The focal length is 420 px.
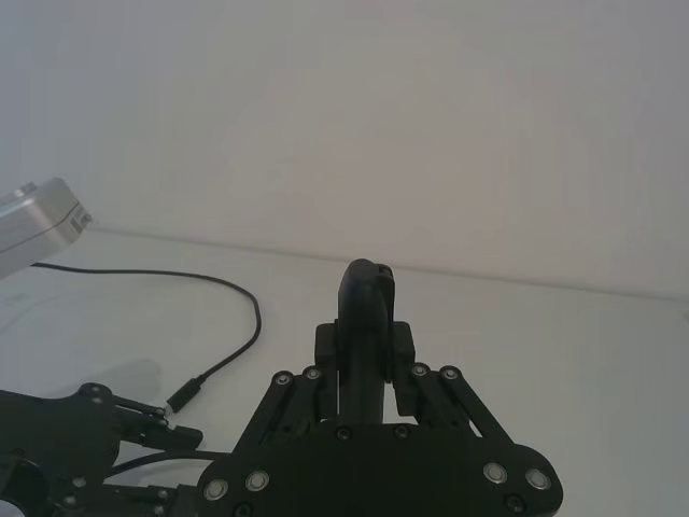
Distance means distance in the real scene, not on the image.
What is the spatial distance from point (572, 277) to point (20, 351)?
59.7 cm

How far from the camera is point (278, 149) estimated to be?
0.547 metres

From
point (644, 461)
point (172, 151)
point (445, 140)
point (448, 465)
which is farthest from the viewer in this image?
point (172, 151)

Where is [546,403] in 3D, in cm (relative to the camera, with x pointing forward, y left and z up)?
(32.3, -15.3, -11.1)

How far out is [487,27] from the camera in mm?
436

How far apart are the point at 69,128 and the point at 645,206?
30.04 inches

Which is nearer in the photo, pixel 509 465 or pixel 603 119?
pixel 509 465

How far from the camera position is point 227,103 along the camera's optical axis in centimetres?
53.3

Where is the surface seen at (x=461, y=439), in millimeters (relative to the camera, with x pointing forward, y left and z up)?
(109, -30, -47)

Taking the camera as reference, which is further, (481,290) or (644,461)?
(481,290)

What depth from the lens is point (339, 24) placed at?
463 mm

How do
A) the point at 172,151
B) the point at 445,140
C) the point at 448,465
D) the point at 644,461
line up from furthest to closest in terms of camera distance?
the point at 172,151 → the point at 445,140 → the point at 644,461 → the point at 448,465

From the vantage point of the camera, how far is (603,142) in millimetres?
460

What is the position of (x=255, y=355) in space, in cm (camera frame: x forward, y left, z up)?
(35.0, 7.5, -8.1)

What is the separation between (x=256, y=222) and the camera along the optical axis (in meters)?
0.605

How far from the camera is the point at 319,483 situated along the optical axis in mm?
97

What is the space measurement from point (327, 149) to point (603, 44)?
313mm

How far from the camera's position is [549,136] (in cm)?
47.0

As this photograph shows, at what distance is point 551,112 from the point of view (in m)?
0.459

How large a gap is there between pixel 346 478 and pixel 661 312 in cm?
46.4

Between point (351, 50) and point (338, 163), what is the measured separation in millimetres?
131

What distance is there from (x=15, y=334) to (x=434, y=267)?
18.46 inches

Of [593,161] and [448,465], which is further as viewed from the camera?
[593,161]
